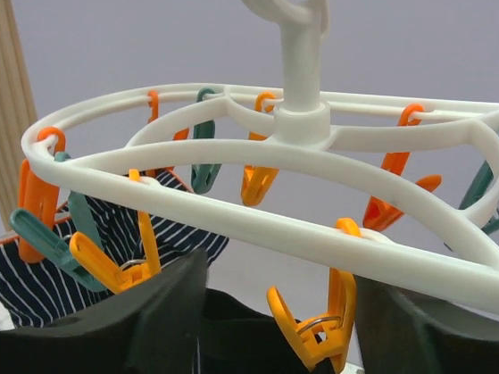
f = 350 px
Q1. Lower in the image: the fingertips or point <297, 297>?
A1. point <297, 297>

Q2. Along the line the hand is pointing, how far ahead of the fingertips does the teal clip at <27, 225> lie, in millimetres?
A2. 15

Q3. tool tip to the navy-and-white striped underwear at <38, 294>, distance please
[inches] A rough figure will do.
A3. 5

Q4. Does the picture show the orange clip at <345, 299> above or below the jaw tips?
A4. below

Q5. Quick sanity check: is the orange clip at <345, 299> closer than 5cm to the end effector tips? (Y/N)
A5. Y

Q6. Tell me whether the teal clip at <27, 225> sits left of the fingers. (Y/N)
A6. Y

